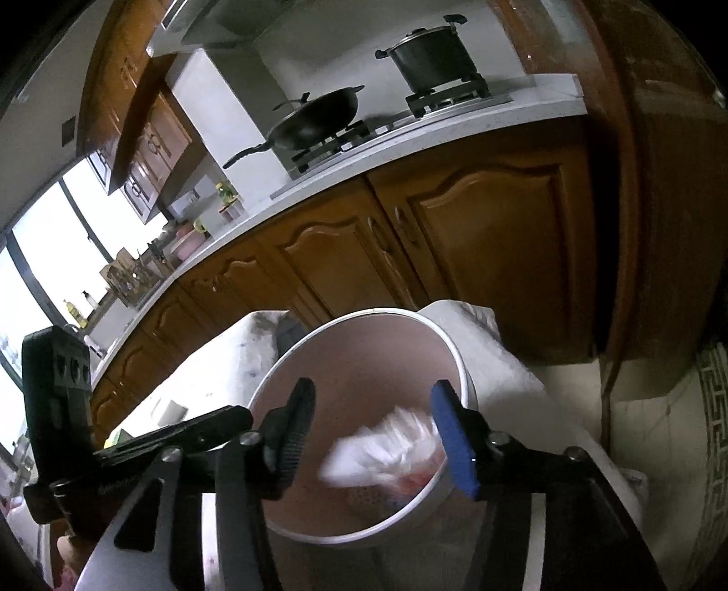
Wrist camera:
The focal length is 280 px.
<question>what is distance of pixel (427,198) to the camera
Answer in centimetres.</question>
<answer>54.2 centimetres.</answer>
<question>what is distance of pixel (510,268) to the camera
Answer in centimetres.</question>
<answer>58.1 centimetres.</answer>
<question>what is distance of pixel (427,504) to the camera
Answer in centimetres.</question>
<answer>12.3 centimetres.</answer>
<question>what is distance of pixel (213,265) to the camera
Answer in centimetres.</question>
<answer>106.7 centimetres.</answer>
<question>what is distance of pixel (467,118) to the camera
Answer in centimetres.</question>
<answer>38.0 centimetres.</answer>
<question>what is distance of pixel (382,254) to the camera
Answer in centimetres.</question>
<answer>68.8 centimetres.</answer>
